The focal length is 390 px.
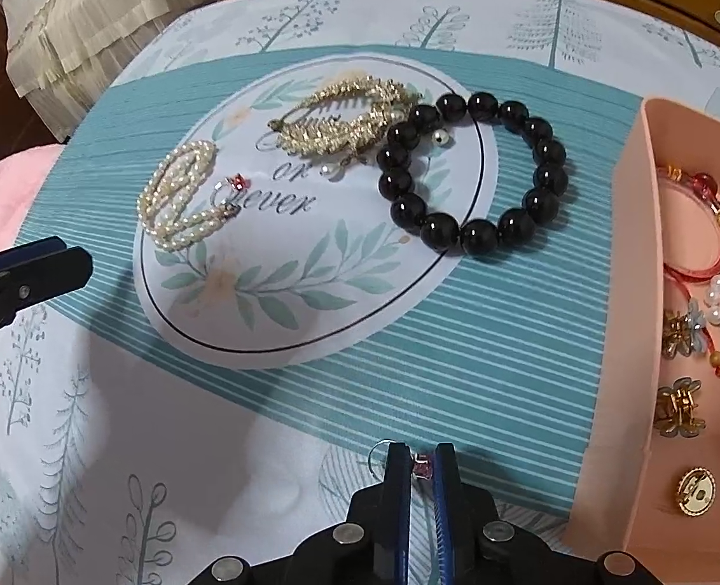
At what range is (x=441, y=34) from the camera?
221mm

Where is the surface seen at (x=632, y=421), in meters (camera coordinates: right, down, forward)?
(0.073, 0.032, 0.081)

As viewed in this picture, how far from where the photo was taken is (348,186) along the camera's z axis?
18.0cm

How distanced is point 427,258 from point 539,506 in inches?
4.10

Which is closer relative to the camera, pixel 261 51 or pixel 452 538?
pixel 452 538

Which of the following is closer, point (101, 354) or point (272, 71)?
point (101, 354)

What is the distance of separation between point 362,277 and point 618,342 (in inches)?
3.98

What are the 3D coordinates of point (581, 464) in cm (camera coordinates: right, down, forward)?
(7.8, 5.9, 11.1)

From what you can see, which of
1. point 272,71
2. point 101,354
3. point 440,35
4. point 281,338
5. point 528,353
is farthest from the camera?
point 272,71

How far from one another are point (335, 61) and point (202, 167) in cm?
10.9

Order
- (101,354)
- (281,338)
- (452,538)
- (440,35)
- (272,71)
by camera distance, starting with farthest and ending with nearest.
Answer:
(272,71), (440,35), (101,354), (281,338), (452,538)

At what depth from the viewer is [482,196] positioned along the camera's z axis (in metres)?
0.161

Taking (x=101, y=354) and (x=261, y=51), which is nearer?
(x=101, y=354)

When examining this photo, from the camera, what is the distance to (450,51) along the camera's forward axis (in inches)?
8.28

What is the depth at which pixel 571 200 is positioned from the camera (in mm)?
151

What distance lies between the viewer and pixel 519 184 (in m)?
0.160

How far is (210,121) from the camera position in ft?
0.776

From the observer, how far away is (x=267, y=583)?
6.1 centimetres

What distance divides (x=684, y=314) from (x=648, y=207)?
56 mm

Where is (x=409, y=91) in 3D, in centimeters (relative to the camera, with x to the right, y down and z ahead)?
(2.3, -11.3, 19.5)

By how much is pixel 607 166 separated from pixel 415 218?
100 millimetres

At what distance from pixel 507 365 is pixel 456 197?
3.01 inches

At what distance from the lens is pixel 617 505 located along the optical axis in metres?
0.072
